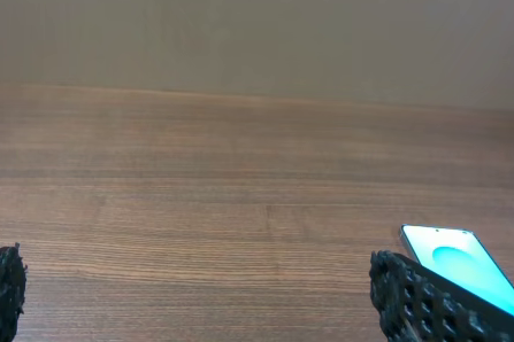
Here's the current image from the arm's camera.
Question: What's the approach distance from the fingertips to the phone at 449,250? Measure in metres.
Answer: roughly 0.187 m

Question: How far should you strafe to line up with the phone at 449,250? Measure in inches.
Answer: right 8.8 in

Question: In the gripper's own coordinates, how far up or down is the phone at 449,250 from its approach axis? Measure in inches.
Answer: down 6.6 in

